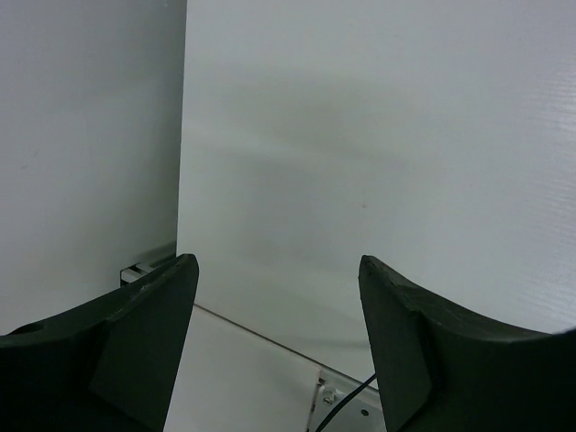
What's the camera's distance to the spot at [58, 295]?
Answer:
0.346 meters
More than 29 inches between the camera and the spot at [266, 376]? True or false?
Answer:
false
